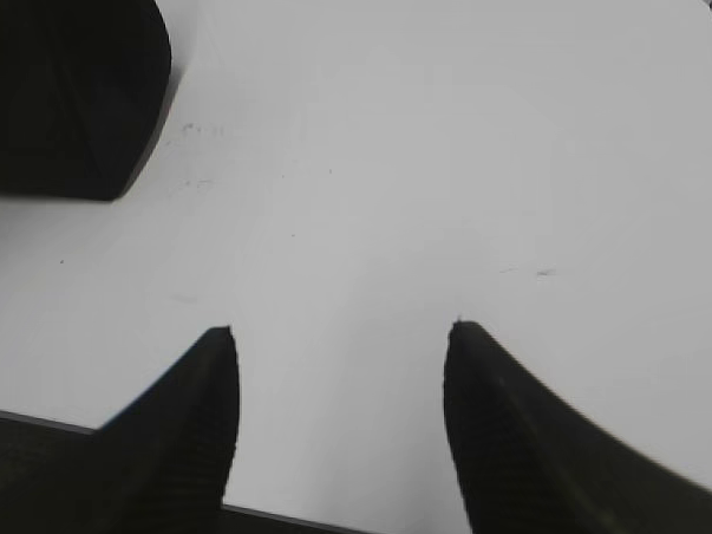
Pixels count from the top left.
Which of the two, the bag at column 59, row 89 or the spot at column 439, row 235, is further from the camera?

The spot at column 439, row 235.

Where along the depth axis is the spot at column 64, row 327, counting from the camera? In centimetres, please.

About 33.2 cm.

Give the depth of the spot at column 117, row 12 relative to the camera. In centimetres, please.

About 33.4 cm.

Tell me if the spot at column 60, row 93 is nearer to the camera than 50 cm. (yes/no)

Yes.

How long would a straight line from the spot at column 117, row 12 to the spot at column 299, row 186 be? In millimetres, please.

About 148 mm.

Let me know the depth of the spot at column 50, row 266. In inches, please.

About 13.8 in.

